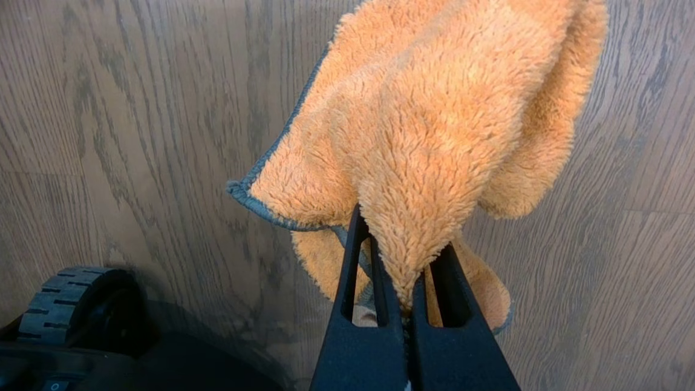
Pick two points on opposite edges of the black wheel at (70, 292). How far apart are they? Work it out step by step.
Actual span ~ 7.4 cm
Edges: (62, 270), (85, 333)
Span in the image = sqrt((85 - 62)**2 + (333 - 270)**2) = 67 px
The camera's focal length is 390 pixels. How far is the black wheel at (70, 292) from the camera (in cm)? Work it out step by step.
Depth = focal length * actual span / span in the image = 390 * 7.4 / 67 = 43.1 cm
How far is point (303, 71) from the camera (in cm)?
40.4
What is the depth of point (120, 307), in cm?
47.1
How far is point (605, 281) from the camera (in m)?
0.484
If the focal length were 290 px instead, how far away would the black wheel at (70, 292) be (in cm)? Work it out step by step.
Depth = focal length * actual span / span in the image = 290 * 7.4 / 67 = 32.0 cm
